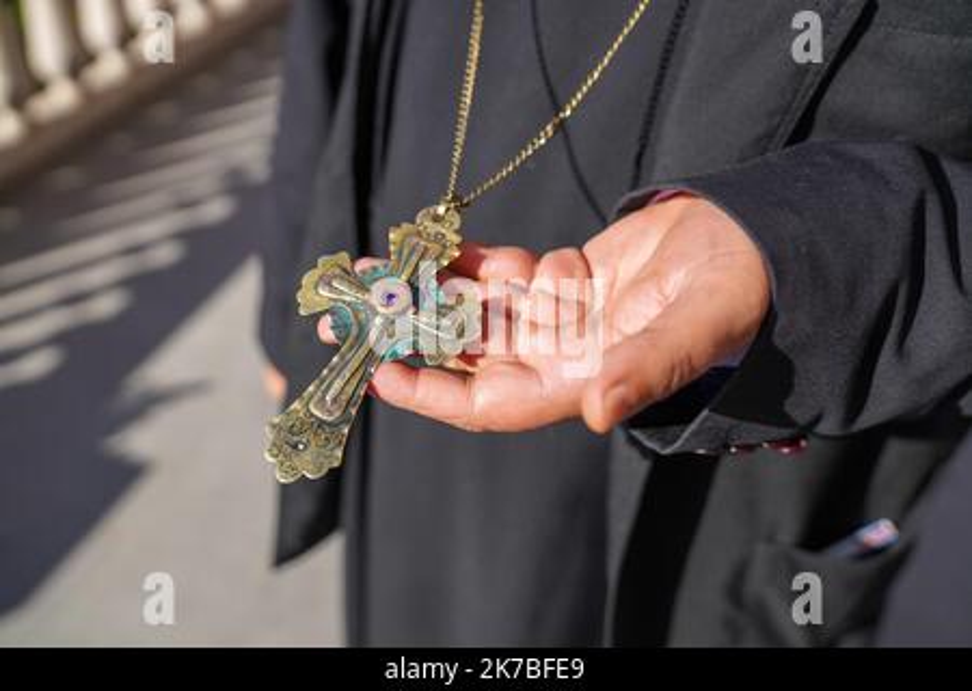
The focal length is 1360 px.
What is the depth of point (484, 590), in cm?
65.7
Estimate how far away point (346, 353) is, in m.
0.523
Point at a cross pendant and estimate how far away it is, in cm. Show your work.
Position in the image: (372, 335)
Edge pixels: (277, 478), (456, 210)
Apparent size = √((456 - 277)² + (478 - 210)²) = 322 px
Physical size ≈ 12.5 cm
Depth = focal length · physical size / apparent size = 1360 · 12.5 / 322 = 52.8 cm
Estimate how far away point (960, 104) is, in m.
0.506
